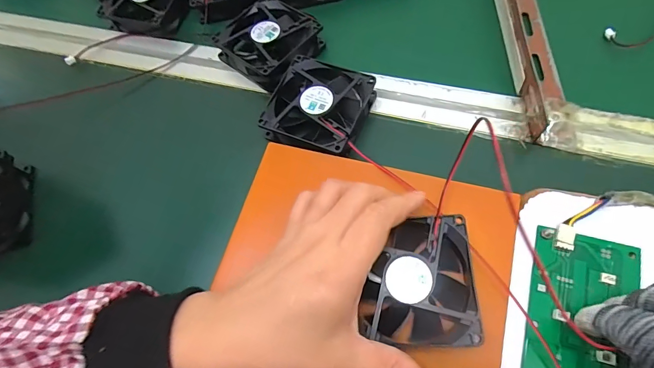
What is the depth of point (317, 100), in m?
0.314
